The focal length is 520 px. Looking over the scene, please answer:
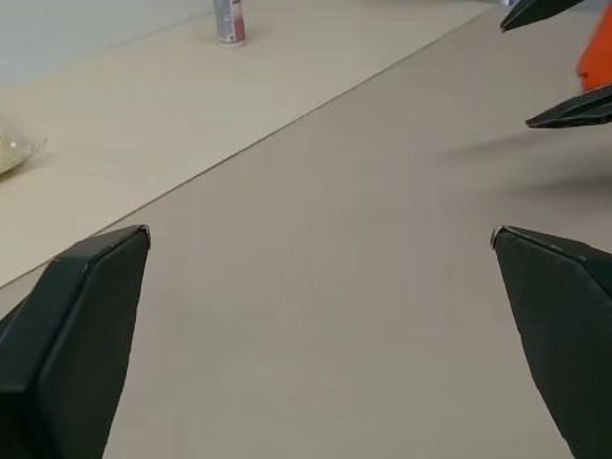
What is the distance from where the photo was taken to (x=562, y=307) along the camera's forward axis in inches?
3.33

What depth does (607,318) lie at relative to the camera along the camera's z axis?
74 mm

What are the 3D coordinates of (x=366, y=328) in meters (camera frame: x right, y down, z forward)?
(0.031, 0.052, 0.278)

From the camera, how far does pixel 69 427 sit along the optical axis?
64mm

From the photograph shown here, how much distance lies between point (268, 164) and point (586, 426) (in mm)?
374

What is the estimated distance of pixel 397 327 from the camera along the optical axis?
0.28 metres

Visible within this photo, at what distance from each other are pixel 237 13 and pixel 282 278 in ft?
1.64

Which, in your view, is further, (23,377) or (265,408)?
(265,408)

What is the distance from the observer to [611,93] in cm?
28.6

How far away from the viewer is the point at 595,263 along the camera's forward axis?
0.08 metres

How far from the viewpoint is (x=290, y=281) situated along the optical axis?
31.4cm

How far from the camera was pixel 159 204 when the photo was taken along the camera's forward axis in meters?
0.40

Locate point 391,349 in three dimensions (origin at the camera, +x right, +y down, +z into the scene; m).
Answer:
(0.042, 0.060, 0.264)

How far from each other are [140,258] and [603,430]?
0.08 m

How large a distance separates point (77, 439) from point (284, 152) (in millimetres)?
393

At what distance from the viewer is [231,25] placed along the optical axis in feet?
2.26

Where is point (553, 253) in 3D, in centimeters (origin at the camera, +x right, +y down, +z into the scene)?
(4.1, 0.4, 8.8)

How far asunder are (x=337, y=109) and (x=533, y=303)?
442 millimetres
